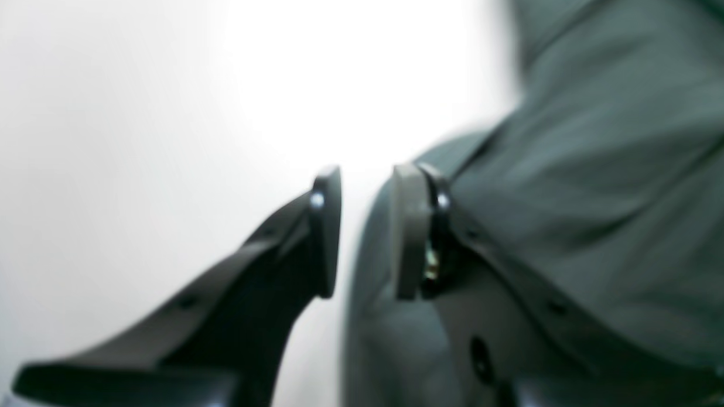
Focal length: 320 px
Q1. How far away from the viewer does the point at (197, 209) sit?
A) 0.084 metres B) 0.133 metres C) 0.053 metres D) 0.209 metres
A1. D)

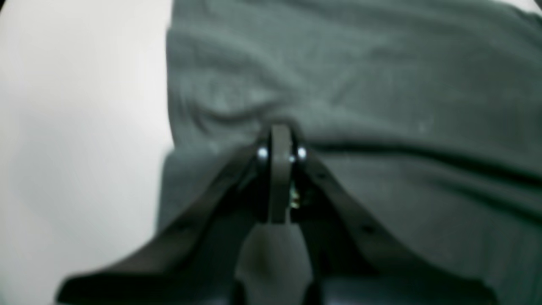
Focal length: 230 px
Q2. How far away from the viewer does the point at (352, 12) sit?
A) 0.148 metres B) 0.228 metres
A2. B)

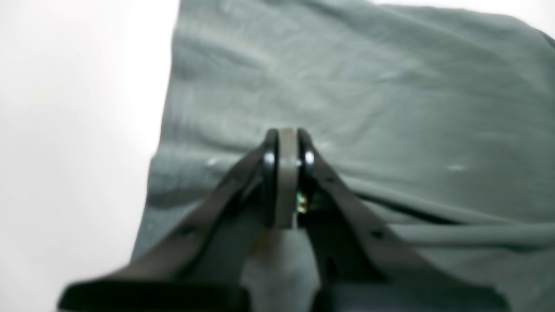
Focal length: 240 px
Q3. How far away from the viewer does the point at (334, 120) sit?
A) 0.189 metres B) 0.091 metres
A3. A)

